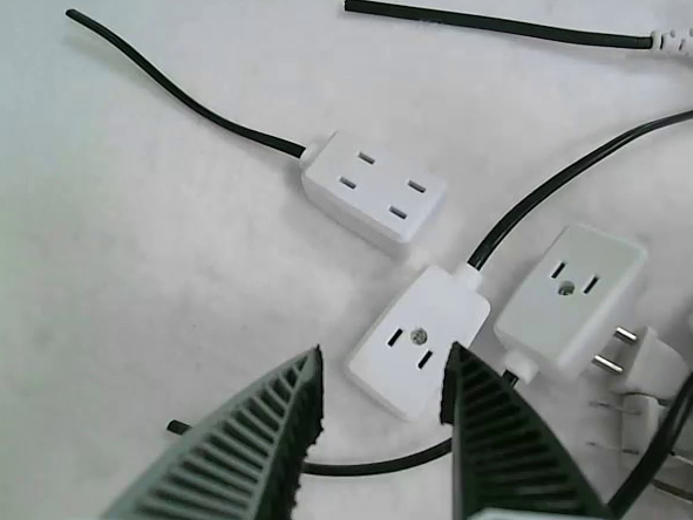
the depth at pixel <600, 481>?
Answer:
16.2 cm
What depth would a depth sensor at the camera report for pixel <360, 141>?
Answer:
17.6 cm
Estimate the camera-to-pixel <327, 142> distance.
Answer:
17.7 cm
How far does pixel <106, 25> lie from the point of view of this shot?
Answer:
20.7 cm
